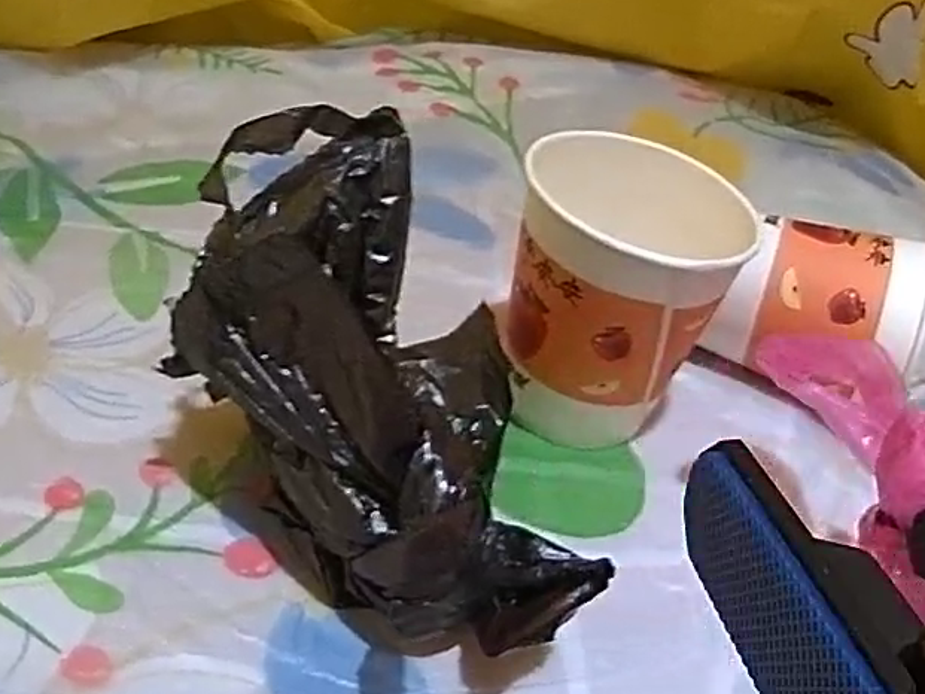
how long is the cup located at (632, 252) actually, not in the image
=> Approximately 95 millimetres.
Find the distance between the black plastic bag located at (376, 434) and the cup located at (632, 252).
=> Approximately 85 millimetres.
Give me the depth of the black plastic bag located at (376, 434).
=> Approximately 188 millimetres.
